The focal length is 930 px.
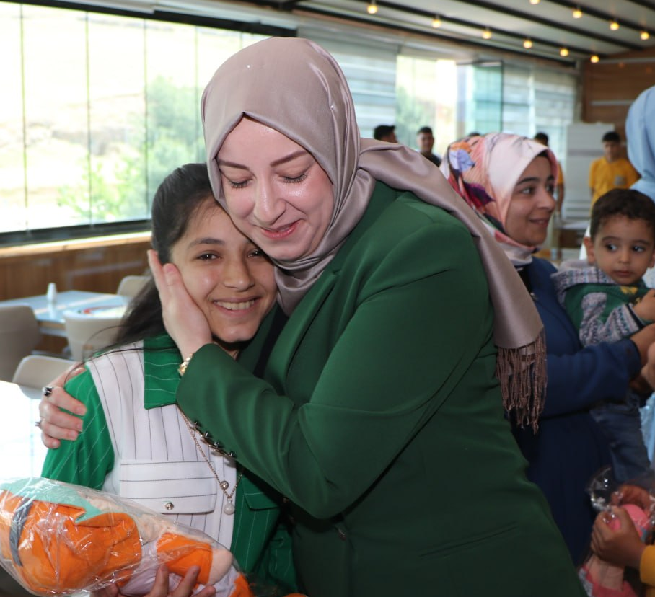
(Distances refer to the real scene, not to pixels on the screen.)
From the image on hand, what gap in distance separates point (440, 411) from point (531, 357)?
269 millimetres

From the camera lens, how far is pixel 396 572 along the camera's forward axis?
4.38 ft

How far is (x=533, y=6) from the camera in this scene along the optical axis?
12.9 m

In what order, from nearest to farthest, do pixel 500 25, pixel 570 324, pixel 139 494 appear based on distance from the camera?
pixel 139 494, pixel 570 324, pixel 500 25

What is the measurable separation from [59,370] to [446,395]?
3112mm

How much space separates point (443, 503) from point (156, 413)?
19.8 inches

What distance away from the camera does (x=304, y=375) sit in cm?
138

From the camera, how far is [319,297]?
4.50 ft

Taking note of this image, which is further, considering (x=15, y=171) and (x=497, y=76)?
(x=497, y=76)

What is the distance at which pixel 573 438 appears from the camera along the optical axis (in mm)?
2318

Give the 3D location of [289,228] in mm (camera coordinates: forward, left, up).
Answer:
(1339, 55, 101)

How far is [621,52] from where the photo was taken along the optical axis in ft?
61.0

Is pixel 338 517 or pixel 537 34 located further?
pixel 537 34

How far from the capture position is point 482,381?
1.36 m

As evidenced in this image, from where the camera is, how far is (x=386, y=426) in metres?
1.20

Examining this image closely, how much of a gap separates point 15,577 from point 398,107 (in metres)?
13.4

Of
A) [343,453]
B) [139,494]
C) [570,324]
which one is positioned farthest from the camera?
[570,324]

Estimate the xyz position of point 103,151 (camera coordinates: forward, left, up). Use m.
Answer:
(9.46, 2.30, 1.52)

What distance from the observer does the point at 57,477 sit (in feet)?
4.73

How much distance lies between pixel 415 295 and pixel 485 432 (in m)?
0.27

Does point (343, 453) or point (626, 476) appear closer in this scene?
point (343, 453)

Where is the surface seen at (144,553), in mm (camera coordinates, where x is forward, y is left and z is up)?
(1244, 247, -344)

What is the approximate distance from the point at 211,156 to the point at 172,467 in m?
0.52
